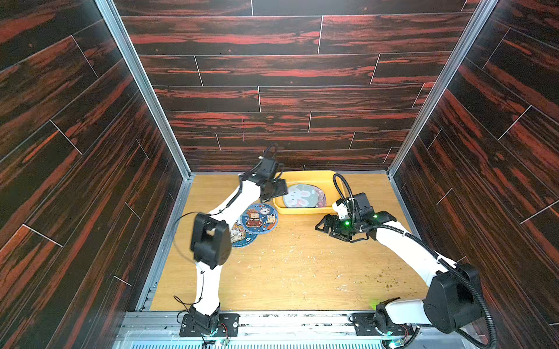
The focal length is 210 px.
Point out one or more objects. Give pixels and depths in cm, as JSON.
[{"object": "aluminium front rail", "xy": [134, 330], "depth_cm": 74.0}]
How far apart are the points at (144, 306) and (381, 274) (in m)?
0.933
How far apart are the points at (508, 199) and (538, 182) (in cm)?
8.4
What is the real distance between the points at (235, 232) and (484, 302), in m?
0.826
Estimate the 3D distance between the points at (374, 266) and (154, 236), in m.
0.961
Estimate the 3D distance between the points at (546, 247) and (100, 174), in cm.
124.4
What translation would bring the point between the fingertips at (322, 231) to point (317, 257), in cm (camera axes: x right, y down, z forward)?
-1.0, 12.1, 6.6
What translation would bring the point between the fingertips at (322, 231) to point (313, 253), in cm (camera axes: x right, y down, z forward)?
-2.3, 11.0, 8.7
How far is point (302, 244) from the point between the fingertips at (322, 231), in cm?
14.9
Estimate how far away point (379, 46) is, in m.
0.759
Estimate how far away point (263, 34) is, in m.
0.720
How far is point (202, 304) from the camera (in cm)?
62.3
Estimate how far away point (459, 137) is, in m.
0.781
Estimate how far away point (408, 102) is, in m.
0.927
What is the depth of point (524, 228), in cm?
58.0
